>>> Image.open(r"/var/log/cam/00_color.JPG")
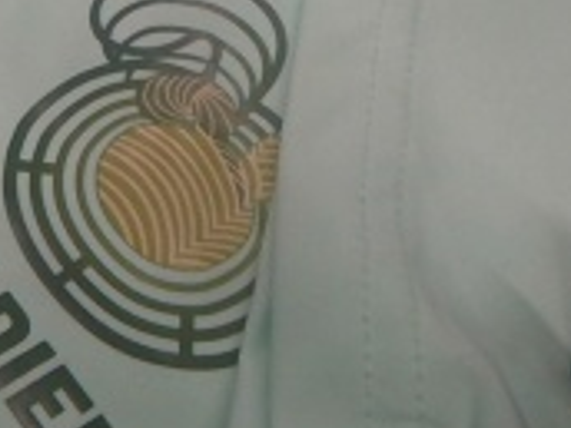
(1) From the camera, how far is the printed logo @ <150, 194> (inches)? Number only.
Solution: 4.2
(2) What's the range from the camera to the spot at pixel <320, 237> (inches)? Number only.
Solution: 3.6
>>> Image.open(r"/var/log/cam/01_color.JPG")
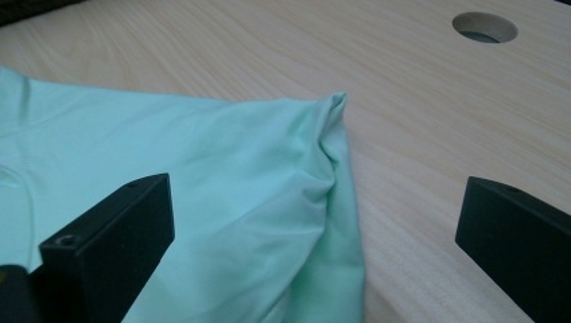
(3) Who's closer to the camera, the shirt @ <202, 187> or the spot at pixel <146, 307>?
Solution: spot at pixel <146, 307>
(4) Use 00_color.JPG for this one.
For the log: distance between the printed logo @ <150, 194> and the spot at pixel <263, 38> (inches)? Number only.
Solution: 1.1
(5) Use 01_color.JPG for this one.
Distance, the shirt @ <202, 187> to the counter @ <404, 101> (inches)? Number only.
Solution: 5.4
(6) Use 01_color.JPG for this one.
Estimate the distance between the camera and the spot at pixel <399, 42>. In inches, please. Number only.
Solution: 9.1
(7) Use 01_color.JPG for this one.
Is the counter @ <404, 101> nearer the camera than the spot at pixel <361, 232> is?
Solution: no
